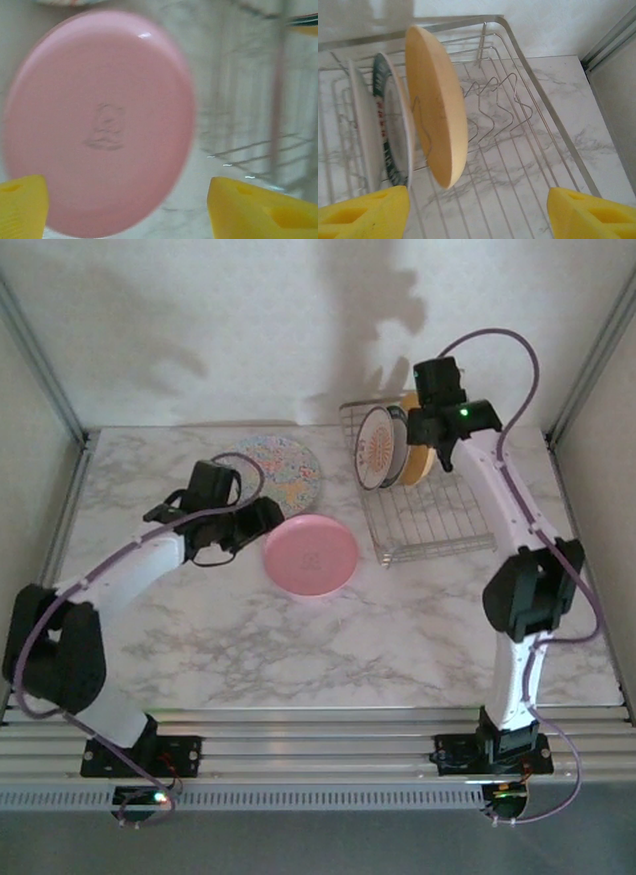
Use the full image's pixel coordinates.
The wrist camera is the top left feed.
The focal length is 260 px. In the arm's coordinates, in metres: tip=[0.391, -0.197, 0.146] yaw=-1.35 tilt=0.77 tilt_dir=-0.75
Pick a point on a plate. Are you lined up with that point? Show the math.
Plate: pixel (101, 124)
Going straight down, the gripper lands at: (21, 130)
Error right in the picture ≈ 0.074 m
Error up in the picture ≈ -0.001 m
Picture right, in the arm's axes = (cos(yaw), sin(yaw)) = (cos(-1.35), sin(-1.35)) = (0.219, -0.976)
Picture up, in the arm's axes = (-sin(yaw), cos(yaw)) = (0.976, 0.219)
Move = error right * picture right + error up * picture up = 0.074 * (0.219, -0.976) + (-0.001) * (0.976, 0.219) = (0.015, -0.072) m
Target = tip + move = (0.391, -0.197) + (0.015, -0.072) = (0.406, -0.269) m
Length of the move = sqrt(0.015^2 + (-0.072)^2) = 0.074 m
Lined up (within 0.02 m)? 0.074 >= 0.02, so no
